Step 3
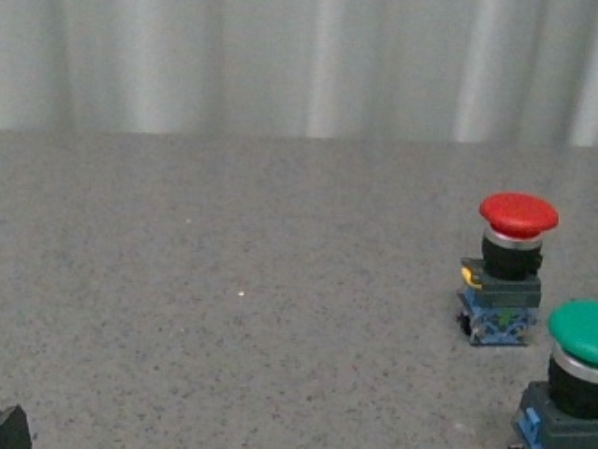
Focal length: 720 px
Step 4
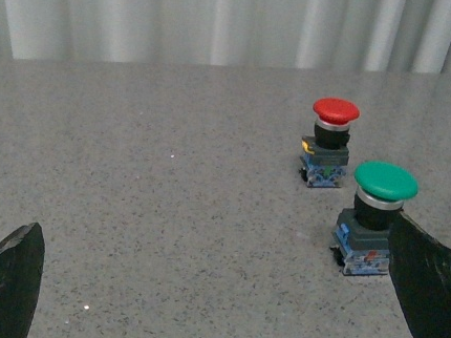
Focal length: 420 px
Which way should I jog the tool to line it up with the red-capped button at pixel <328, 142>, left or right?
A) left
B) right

B) right

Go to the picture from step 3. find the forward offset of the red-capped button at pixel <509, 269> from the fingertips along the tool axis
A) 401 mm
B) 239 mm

B) 239 mm

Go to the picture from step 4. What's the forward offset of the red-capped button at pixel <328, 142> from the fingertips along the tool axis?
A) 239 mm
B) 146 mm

A) 239 mm

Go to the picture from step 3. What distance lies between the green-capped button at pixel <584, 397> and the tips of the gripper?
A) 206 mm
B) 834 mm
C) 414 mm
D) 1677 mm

A) 206 mm

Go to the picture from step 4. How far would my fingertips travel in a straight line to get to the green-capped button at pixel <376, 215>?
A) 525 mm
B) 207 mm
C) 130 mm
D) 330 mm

B) 207 mm

